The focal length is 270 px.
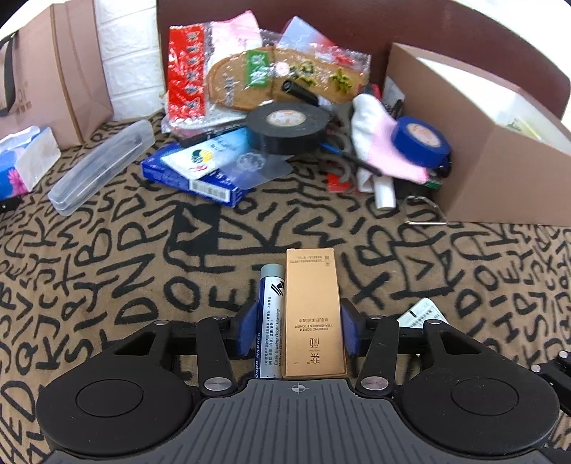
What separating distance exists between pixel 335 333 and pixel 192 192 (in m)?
0.178

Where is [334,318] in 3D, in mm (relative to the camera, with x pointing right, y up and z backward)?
(19, -37, -126)

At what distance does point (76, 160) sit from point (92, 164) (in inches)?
4.39

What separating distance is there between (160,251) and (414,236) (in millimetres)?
218

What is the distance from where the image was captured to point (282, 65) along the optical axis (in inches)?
9.47

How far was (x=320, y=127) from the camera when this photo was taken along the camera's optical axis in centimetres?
22.4

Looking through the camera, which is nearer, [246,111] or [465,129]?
[465,129]

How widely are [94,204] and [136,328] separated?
0.164 m

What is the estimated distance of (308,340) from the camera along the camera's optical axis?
0.122 m

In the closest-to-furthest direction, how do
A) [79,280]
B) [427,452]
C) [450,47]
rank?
[427,452]
[79,280]
[450,47]

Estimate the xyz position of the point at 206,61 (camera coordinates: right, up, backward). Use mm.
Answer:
(-88, 178, -207)

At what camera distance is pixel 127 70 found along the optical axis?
0.325 m

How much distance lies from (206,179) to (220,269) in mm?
82

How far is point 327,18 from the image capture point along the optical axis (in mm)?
288

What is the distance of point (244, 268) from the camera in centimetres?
19.2

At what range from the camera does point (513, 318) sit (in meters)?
0.169

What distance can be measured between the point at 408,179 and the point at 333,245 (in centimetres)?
9.0

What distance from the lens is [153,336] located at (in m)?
0.082

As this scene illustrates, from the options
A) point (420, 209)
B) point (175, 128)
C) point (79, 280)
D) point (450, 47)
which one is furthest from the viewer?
point (450, 47)

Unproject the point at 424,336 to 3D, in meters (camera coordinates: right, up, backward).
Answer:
(0.046, -0.034, -0.084)

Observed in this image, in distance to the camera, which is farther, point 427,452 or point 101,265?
point 101,265

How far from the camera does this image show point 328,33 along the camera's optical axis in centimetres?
30.7

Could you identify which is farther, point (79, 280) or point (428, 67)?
point (428, 67)
